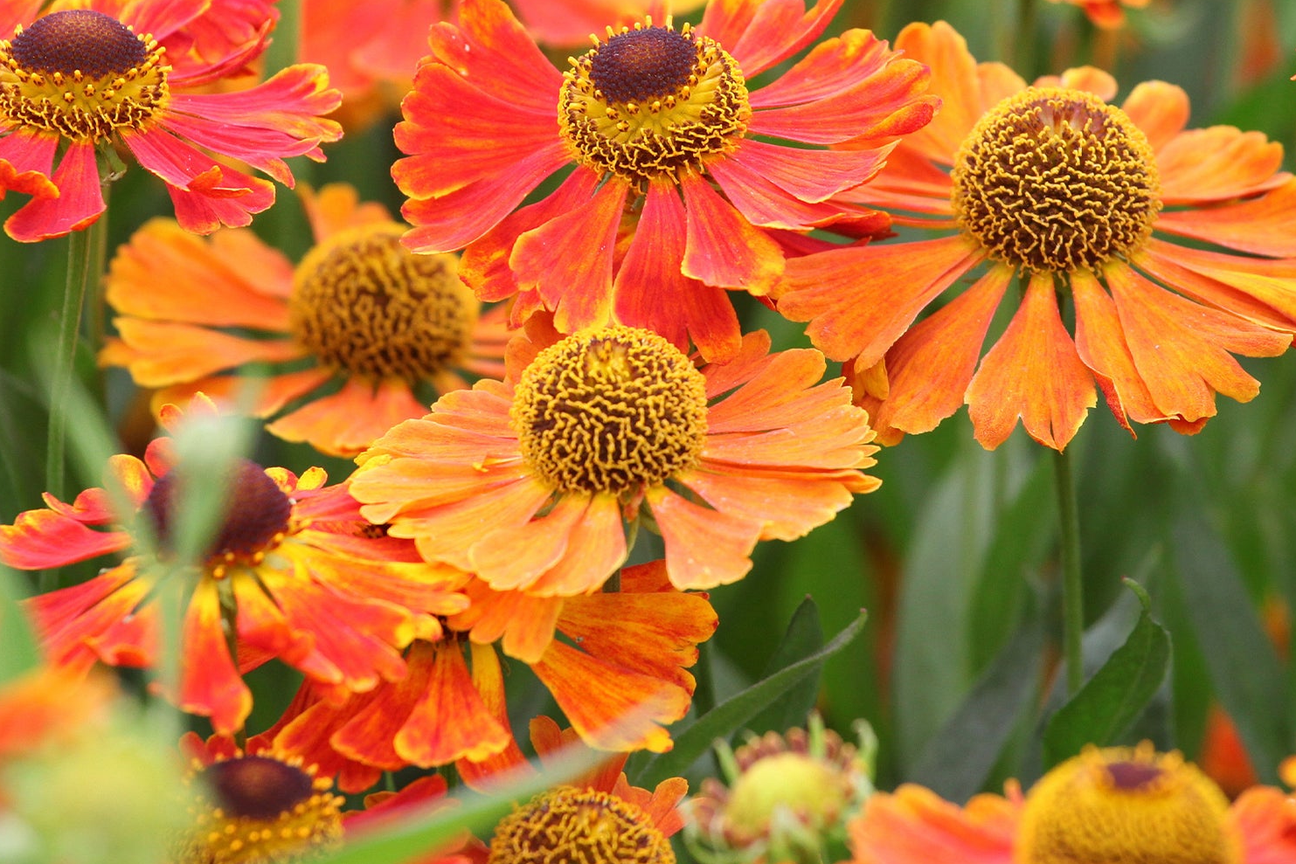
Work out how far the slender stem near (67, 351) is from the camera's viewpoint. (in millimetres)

Estimated at 296 millimetres.

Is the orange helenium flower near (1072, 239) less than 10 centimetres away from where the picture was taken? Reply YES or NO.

NO

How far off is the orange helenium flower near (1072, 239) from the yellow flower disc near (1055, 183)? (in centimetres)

It comes to 0.6 centimetres.

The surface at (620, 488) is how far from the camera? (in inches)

Depth: 11.7 inches.

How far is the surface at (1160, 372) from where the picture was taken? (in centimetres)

I'd say 30.2 centimetres.

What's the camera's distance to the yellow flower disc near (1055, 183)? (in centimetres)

That's 31.2 centimetres.

